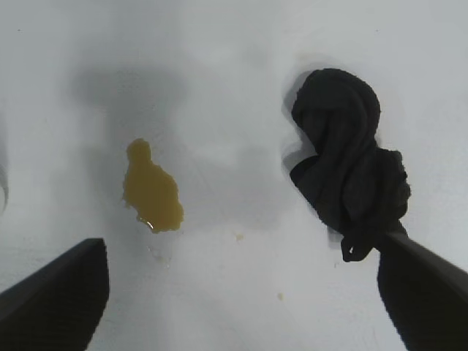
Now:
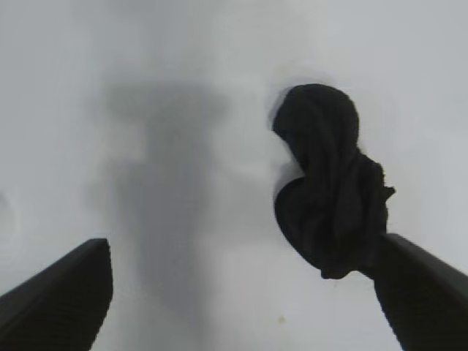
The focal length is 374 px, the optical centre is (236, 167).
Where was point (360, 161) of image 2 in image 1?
[376, 148]
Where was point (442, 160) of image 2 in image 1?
[448, 152]
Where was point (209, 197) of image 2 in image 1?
[217, 172]
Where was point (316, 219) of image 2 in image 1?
[328, 200]
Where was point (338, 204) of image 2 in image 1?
[352, 186]
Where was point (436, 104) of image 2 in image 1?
[447, 99]
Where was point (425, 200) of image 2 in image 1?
[429, 189]
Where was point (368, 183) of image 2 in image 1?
[384, 167]
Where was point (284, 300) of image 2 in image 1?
[285, 278]
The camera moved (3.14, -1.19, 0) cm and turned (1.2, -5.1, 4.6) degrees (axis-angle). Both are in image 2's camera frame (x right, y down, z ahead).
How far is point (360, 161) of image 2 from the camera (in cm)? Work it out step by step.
In image 1: (376, 148)
Lens distortion: small
Corrected for the turn = (376, 148) rotated by (-1.2, 5.1, -4.6) degrees = (413, 142)
Shift in x = 413 - 360 = 53 px
Pixels from centre = 413 - 236 = 177 px
Depth = (focal length * move right - pixels from centre * move ahead) / shift = (374 * 3.14 - 177 * 0) / 53 = (1174.36 - 0) / 53 = 1174.36 / 53 = 22.2 cm
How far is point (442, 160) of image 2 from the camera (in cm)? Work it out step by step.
In image 1: (448, 152)
Lens distortion: small
Corrected for the turn = (448, 152) rotated by (-1.2, 5.1, -4.6) degrees = (492, 140)
Shift in x = 492 - 442 = 50 px
Pixels from centre = 492 - 236 = 256 px
Depth = (focal length * move right - pixels from centre * move ahead) / shift = (374 * 3.14 - 256 * 0) / 50 = (1174.36 - 0) / 50 = 1174.36 / 50 = 23.5 cm
